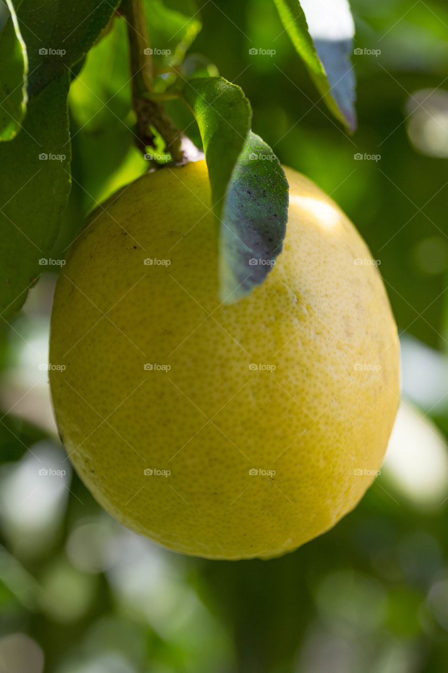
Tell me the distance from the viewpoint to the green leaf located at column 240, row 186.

16.7 cm.

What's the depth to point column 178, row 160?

Approximately 21.6 cm.

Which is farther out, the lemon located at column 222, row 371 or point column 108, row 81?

That would be point column 108, row 81.

